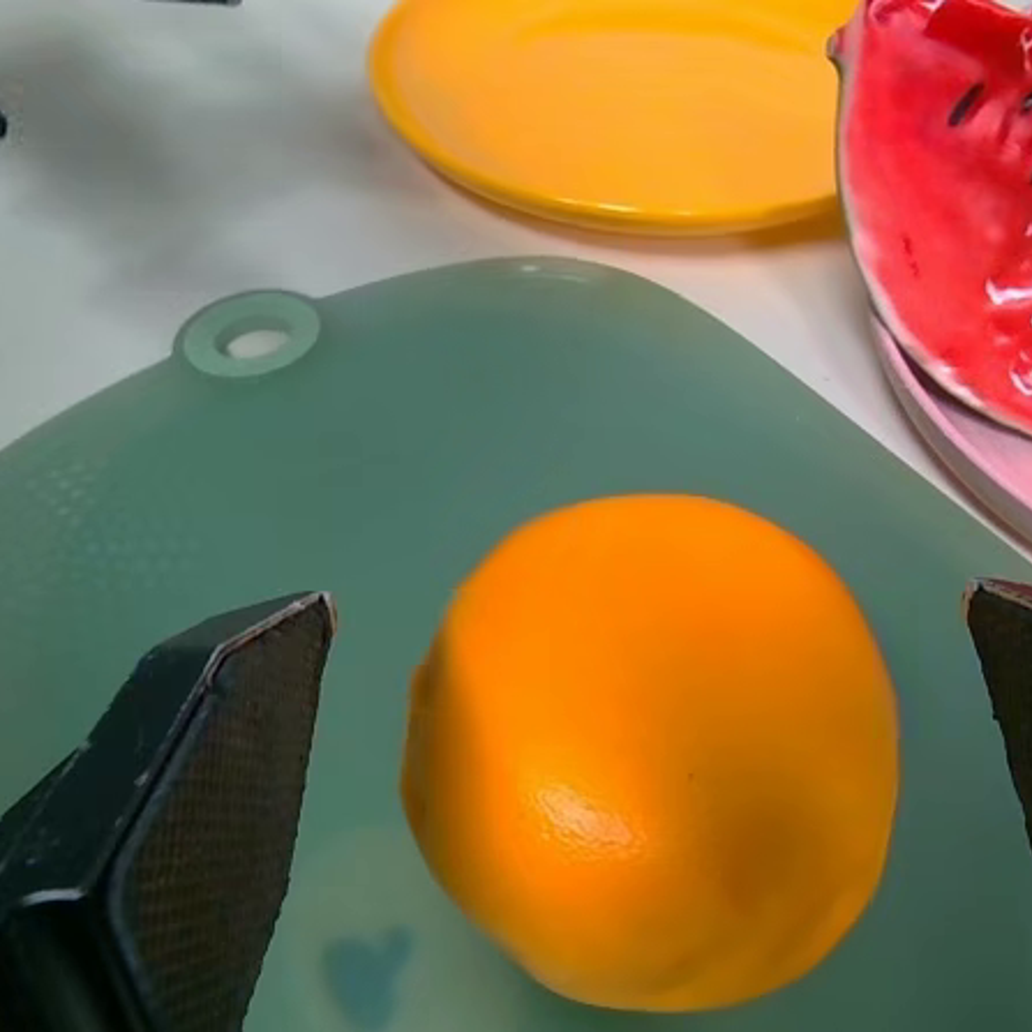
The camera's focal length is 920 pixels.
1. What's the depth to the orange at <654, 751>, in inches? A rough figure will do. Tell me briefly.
The orange at <654, 751> lies at roughly 4 in from the camera.
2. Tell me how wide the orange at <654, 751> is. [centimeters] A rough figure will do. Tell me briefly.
The width of the orange at <654, 751> is 6 cm.
